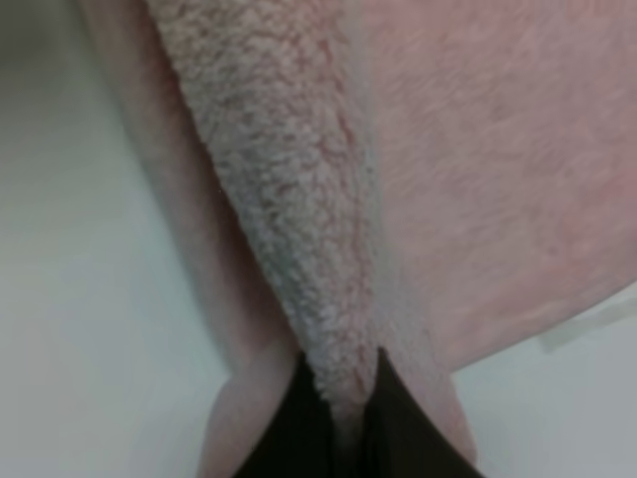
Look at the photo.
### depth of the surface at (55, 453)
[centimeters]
Looks like 21.5 cm.

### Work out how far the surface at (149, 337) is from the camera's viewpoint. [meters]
0.207 m or so.

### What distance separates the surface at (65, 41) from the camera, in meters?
Somewhere near 0.181 m.

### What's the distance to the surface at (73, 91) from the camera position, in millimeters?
Its depth is about 185 mm.

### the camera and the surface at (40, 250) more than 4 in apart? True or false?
True

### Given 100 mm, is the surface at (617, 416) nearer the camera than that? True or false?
False

